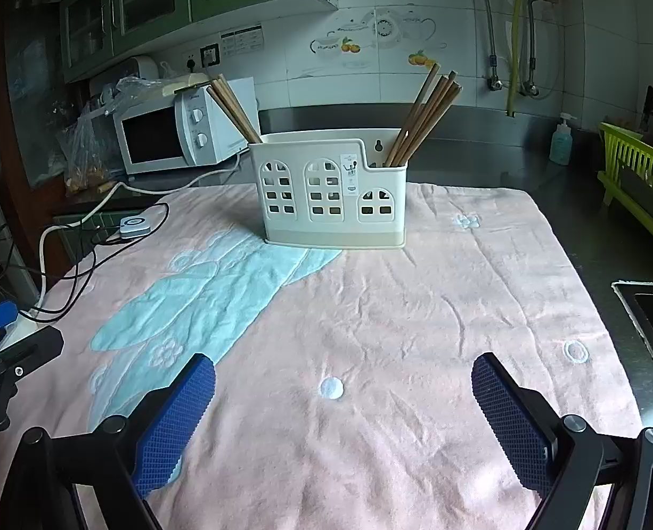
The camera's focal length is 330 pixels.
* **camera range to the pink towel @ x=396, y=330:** 29.6cm
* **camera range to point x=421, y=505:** 16.1cm
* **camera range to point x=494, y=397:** 8.8cm
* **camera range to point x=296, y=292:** 35.9cm
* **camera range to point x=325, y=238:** 42.8cm
